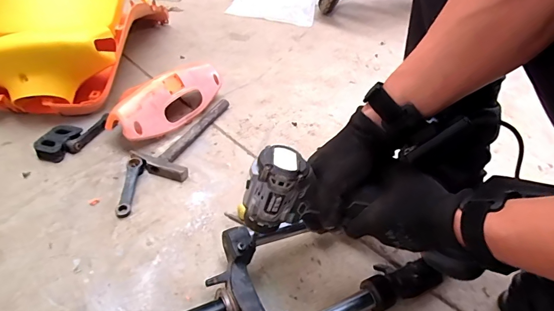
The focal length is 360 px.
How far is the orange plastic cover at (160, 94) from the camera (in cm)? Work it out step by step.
Edges: (105, 129), (219, 78)
Actual size across the view ≈ 27.3 cm
Size in the image = √((219 − 105)² + (129 − 78)²) = 125 px
Distance from the camera = focal length × actual size ÷ size in the image = 360 × 27.3 ÷ 125 = 78.6 cm
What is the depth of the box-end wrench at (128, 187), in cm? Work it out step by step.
Edges: (138, 157), (121, 218)
Actual size across the view ≈ 11.0 cm
Size in the image = √((138 − 121)² + (218 − 157)²) = 63 px
Distance from the camera = focal length × actual size ÷ size in the image = 360 × 11.0 ÷ 63 = 62.9 cm
